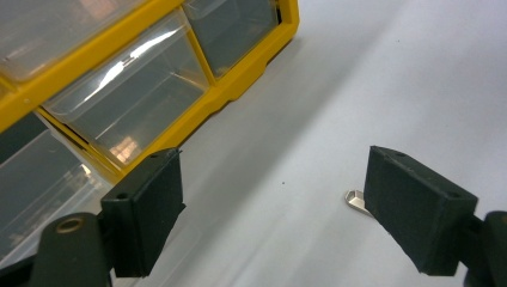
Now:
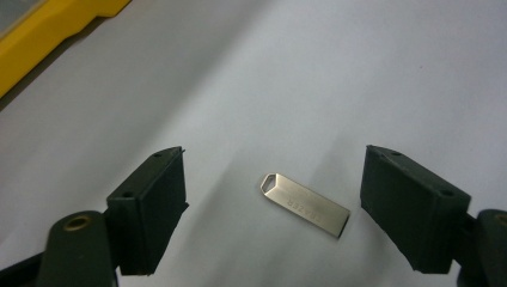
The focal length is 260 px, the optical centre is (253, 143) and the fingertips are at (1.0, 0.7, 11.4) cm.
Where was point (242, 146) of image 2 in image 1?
[329, 175]
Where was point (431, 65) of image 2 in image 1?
[453, 124]
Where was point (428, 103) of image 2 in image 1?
[455, 148]
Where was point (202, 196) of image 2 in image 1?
[304, 205]
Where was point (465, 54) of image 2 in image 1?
[477, 117]
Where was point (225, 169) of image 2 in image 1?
[319, 188]
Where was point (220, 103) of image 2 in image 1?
[311, 150]
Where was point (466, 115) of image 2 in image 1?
[483, 155]
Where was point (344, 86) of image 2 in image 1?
[395, 138]
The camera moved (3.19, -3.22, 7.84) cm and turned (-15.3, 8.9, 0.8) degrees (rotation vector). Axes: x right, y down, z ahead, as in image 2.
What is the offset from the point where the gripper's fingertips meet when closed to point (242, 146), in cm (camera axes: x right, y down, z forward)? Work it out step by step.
Same point in image 1: (329, 175)
Lens distortion: small
Corrected for the turn = (329, 175) rotated by (15.3, -8.9, -0.8) degrees = (287, 104)
Disparity in x = 287 - 242 = 45 px
Pixels from centre = 287 - 253 = 34 px
Depth = (focal length * move right - pixels from centre * move ahead) / disparity = (260 * 3.19 - 34 * 7.84) / 45 = (829.4 - 266.56) / 45 = 562.84 / 45 = 12.5 cm
Right of the camera = (x - centre x) * depth / focal length = (242 - 253) * 12.5 / 260 = -0.5 cm
Down from the camera = (y - centre y) * depth / focal length = (146 - 143) * 12.5 / 260 = 0.1 cm
From the fingertips = (right, down, depth) - fingertips = (-0.5, 0.1, 12.5) - (1.0, 0.7, 11.4) = (-1.5, -0.6, 1.1) cm
Would the fingertips close on that exact spot? maybe
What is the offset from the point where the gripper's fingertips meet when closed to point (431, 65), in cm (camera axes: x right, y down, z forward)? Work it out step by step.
Same point in image 1: (453, 124)
Lens distortion: small
Corrected for the turn = (453, 124) rotated by (15.3, -8.9, -0.8) degrees = (403, 54)
Disparity in x = 403 - 431 = -28 px
Pixels from centre = 403 - 253 = 150 px
Depth = (focal length * move right - pixels from centre * move ahead) / disparity = (260 * 3.19 - 150 * 7.84) / (-28) = (829.4 - 1176) / (-28) = -346.6 / (-28) = 12.4 cm
Right of the camera = (x - centre x) * depth / focal length = (431 - 253) * 12.4 / 260 = 8.5 cm
Down from the camera = (y - centre y) * depth / focal length = (65 - 143) * 12.4 / 260 = -3.7 cm
From the fingertips = (right, down, depth) - fingertips = (8.5, -3.7, 12.4) - (1.0, 0.7, 11.4) = (7.5, -4.4, 1.0) cm
Would the fingertips close on that exact spot? no
